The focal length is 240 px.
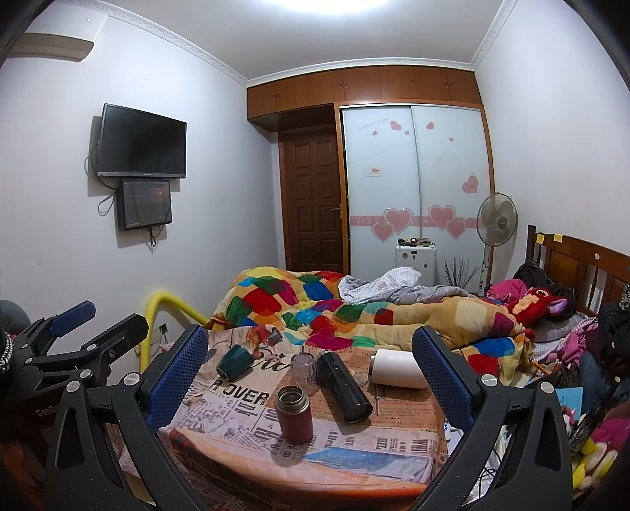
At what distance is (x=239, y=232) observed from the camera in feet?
7.938

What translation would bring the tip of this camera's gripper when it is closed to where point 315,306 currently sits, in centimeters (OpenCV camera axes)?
(3.5, 18.8, 104.5)

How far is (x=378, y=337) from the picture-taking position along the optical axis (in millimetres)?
845

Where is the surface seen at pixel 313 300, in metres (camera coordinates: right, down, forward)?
(0.029, 0.211, 1.247)

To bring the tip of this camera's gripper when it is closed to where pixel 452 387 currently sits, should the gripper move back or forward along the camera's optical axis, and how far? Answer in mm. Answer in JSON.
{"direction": "back", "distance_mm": 53}

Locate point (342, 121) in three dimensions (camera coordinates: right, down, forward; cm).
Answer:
(34.7, -139.1, 214.2)

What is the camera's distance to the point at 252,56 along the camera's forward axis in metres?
1.707

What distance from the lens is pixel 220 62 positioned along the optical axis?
1.673 meters

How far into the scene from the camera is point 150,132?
3.792ft

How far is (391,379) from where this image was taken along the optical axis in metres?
0.462

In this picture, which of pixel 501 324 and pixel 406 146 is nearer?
pixel 501 324

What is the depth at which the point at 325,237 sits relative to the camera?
311.0 cm

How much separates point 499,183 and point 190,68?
115.82 inches

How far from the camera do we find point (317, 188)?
3003 mm

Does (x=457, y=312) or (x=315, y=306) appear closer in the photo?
(x=457, y=312)

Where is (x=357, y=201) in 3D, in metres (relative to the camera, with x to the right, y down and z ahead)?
(0.484, -0.575, 2.298)

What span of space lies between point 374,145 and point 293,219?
149.0cm

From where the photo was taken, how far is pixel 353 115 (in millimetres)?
2103

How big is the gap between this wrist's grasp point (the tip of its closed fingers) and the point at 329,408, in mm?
430

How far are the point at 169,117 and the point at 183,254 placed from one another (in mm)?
1051

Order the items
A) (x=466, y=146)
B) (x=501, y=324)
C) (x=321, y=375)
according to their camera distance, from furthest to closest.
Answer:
(x=466, y=146)
(x=501, y=324)
(x=321, y=375)

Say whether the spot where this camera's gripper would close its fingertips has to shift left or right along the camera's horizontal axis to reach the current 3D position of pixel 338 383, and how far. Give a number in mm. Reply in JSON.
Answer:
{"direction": "right", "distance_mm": 63}

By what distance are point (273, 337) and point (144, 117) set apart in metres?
1.502

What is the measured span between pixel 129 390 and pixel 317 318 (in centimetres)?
96.6

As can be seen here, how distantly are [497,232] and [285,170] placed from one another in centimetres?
259.0

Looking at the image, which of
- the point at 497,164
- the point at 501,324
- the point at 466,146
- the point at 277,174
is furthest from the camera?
the point at 277,174
